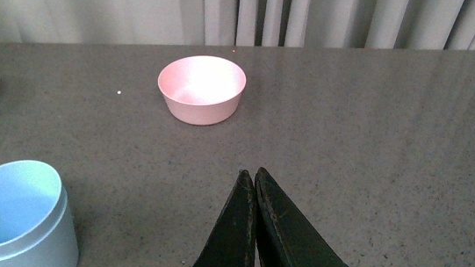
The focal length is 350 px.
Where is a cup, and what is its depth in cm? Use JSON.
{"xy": [8, 220], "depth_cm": 28.8}
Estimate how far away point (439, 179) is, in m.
0.395
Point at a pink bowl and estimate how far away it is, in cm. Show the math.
Location: (201, 87)
Endpoints: (161, 90), (242, 90)
Size in pixels = 242 - 161 = 81 px
Real size ~ 11.3 cm
Distance = focal length * real size / size in pixels = 350 * 11.3 / 81 = 48.8 cm
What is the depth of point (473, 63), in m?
0.617
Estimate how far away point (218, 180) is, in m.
0.390
